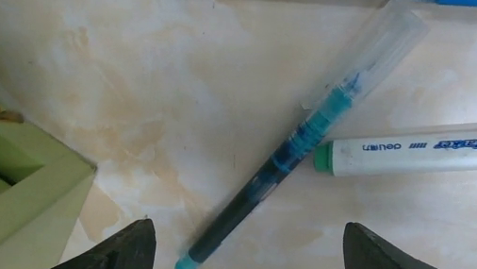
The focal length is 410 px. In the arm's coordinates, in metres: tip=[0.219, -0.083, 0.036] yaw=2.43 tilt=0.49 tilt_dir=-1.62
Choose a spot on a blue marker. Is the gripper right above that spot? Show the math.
Blue marker: at (393, 32)
Going straight down, the gripper lands at: (262, 204)
Offset right in the image ≈ 0.041 m
Offset up in the image ≈ 0.069 m
Image right, in the arm's axes = (cos(yaw), sin(yaw)) = (cos(2.43), sin(2.43)) = (-0.757, 0.653)
Image up, in the arm's axes = (-sin(yaw), cos(yaw)) = (-0.653, -0.757)
Move = offset right × image right + offset up × image up = 0.041 × (-0.757, 0.653) + 0.069 × (-0.653, -0.757) = (-0.076, -0.025) m
New position = tip + move = (0.219, -0.083) + (-0.076, -0.025) = (0.143, -0.108) m
Length of the move = √((-0.076)² + (-0.025)²) = 0.080 m
Lined up (within 0.02 m)? 0.080 ≥ 0.02, so no
